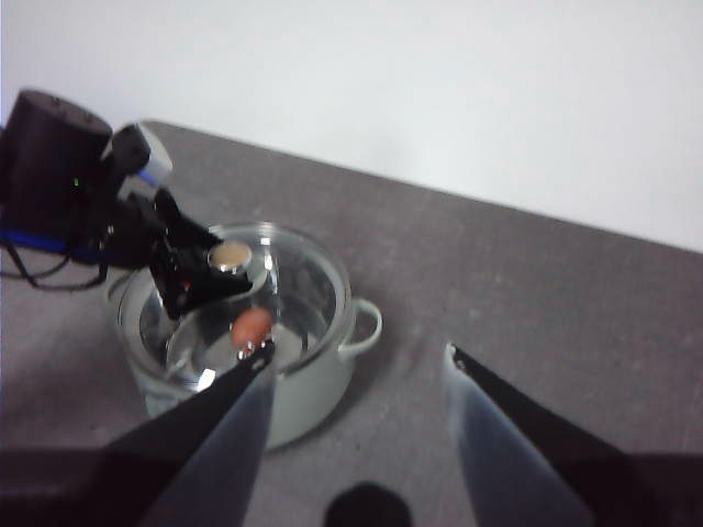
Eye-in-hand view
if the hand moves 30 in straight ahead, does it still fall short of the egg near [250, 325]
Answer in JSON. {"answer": false}
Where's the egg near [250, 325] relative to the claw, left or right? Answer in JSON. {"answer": "left"}
